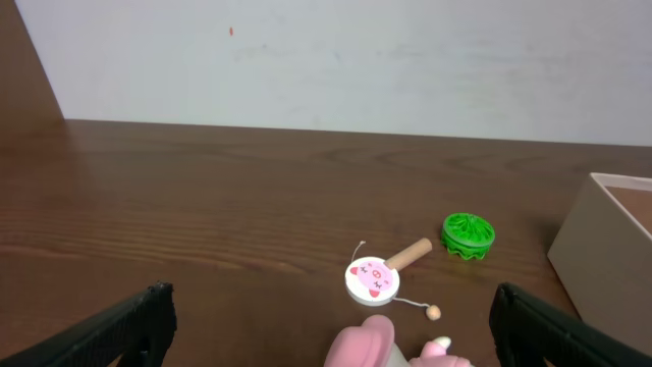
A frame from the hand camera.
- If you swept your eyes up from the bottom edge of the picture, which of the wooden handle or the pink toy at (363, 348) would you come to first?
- The pink toy
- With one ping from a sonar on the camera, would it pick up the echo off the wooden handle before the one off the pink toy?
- No
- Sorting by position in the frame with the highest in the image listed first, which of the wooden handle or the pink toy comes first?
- The wooden handle
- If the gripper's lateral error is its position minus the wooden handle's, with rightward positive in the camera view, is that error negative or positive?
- Negative
